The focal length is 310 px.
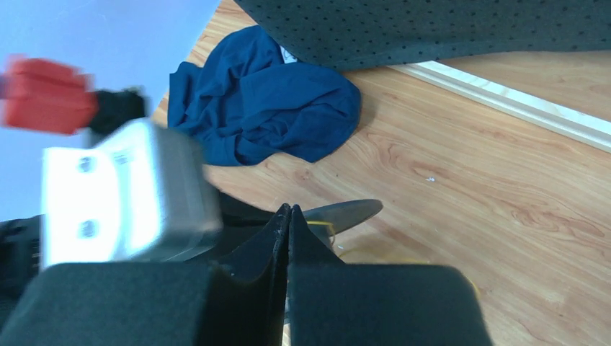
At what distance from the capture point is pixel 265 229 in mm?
109

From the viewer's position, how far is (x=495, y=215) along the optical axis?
0.369 m

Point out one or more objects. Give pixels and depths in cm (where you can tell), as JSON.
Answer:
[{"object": "pale wooden strip", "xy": [504, 101], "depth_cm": 37.1}, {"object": "wire", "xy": [312, 222]}]

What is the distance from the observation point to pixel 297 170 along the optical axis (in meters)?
0.498

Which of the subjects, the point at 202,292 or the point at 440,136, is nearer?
the point at 202,292

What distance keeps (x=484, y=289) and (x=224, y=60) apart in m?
0.539

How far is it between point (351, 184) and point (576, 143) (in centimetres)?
26.9

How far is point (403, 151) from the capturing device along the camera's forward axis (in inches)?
17.14

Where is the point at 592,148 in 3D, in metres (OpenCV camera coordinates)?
(0.328, -0.026, 0.347)

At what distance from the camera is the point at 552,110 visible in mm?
335

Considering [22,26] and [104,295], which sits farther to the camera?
[22,26]

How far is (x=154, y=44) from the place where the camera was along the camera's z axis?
0.682 metres

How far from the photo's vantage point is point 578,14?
0.304 metres

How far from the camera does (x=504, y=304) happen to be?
34.3 cm

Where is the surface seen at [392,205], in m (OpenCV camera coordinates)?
(0.122, 0.047, 0.422)

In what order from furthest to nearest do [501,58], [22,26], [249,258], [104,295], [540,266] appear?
1. [22,26]
2. [501,58]
3. [540,266]
4. [249,258]
5. [104,295]

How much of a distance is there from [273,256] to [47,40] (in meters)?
0.689

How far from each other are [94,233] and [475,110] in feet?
1.464
